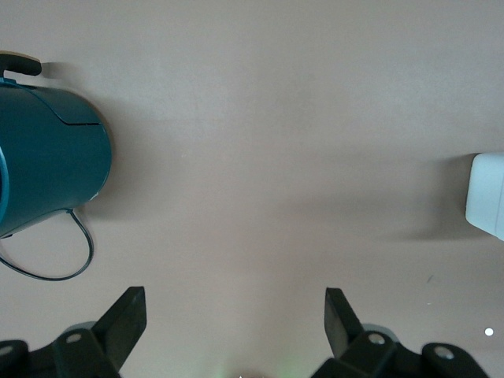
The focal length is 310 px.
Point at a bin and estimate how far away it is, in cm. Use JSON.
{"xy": [487, 195], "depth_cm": 53.5}
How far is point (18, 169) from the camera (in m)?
0.371
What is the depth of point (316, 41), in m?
0.547
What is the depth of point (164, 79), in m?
0.570
